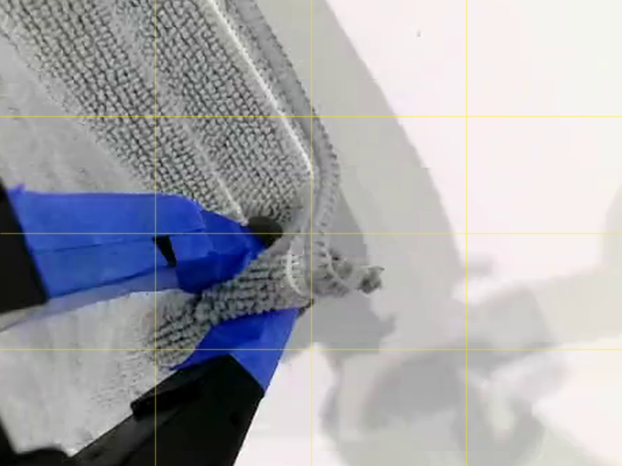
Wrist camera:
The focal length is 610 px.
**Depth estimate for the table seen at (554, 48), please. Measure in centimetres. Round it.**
15 centimeters

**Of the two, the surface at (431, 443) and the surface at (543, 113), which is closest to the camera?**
the surface at (543, 113)

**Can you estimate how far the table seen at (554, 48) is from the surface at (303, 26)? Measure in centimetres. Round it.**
6 centimeters

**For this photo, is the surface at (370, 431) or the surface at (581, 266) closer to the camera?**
the surface at (581, 266)

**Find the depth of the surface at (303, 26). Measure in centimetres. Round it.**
16 centimeters

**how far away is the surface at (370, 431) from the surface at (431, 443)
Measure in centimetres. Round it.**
2 centimeters

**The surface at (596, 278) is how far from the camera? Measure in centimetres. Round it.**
16 centimeters

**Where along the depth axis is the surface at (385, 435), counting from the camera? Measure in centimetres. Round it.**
18 centimeters

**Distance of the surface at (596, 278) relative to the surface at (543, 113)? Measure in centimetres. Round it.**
5 centimeters

